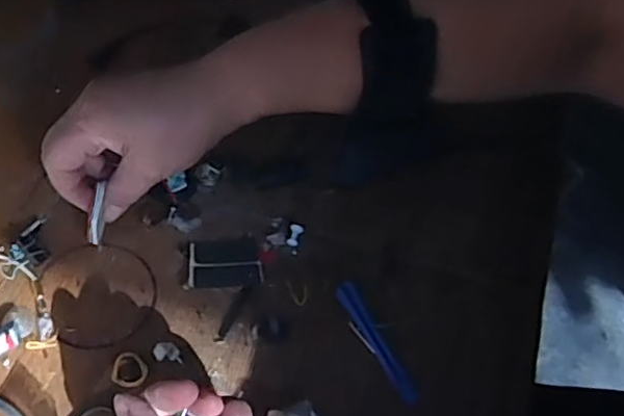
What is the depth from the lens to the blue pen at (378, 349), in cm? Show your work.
Edges: (340, 283), (414, 404)
True span across the view ≈ 8.1 cm
Apparent span = sqrt((414 - 340)^2 + (404 - 283)^2) = 142 px
Focal length ≈ 650 px
Distance from the camera = focal length * true span / apparent span = 650 * 8.1 / 142 = 37.1 cm
